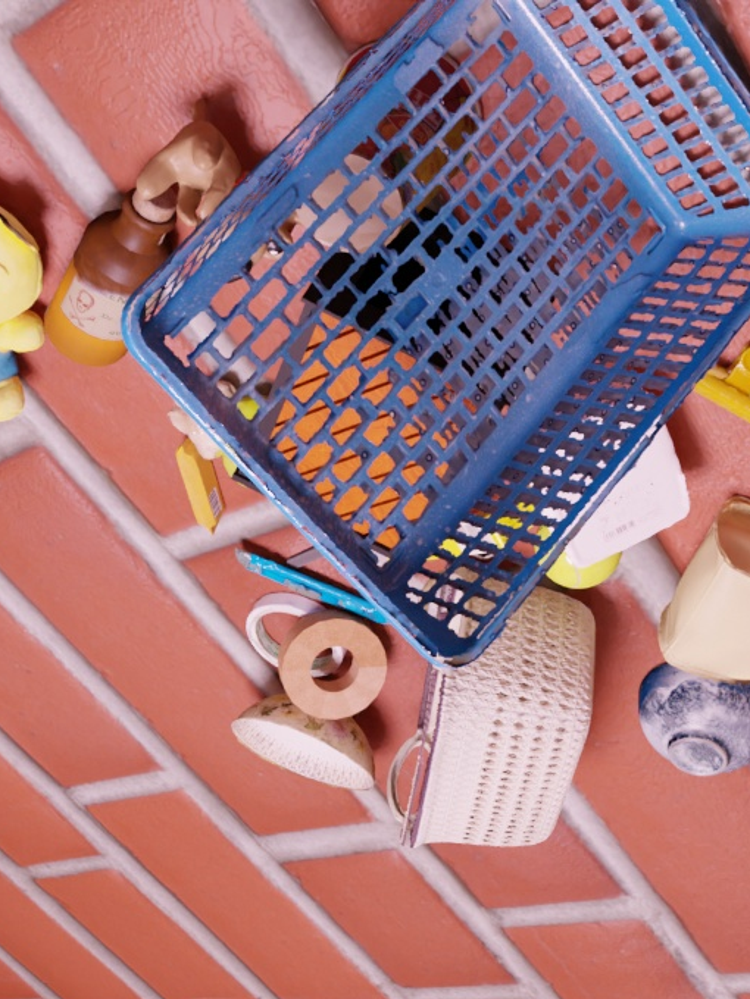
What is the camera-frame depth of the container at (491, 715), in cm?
109.9
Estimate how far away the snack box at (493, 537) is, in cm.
98.3
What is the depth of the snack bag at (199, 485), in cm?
113.1
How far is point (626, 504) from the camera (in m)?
0.899
